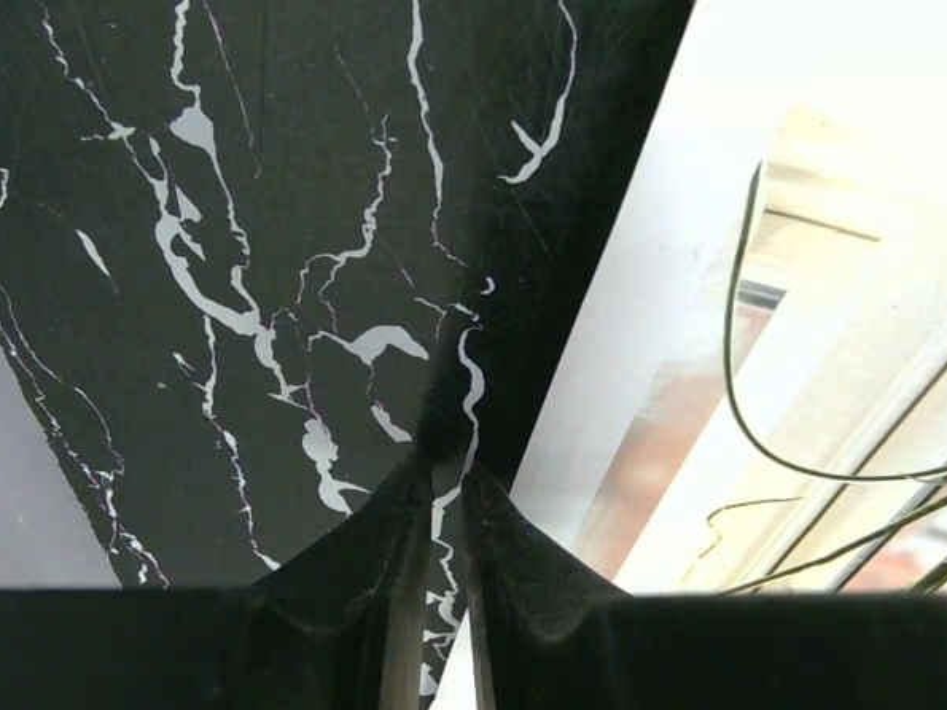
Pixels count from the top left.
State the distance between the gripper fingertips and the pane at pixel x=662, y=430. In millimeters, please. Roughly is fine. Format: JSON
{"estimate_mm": 47}
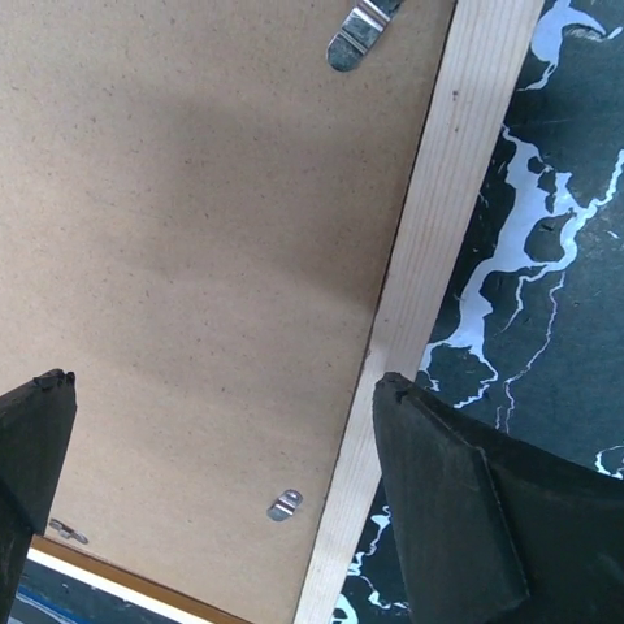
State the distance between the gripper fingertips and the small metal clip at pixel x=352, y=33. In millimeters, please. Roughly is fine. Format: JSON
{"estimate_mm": 91}
